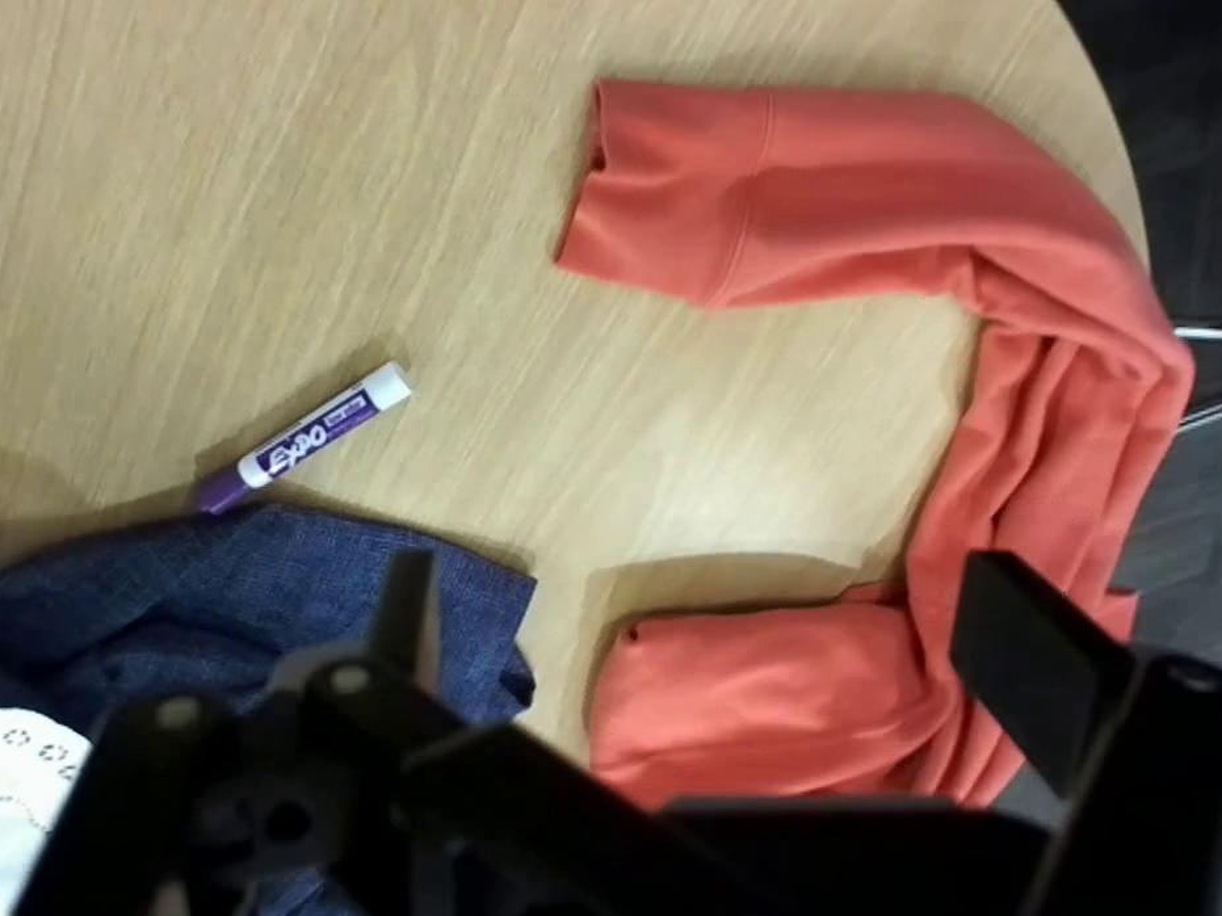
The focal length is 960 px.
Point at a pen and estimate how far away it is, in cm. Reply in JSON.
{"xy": [302, 440], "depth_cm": 44.7}
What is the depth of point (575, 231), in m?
0.428
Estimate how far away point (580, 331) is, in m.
0.469
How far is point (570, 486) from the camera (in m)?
0.518
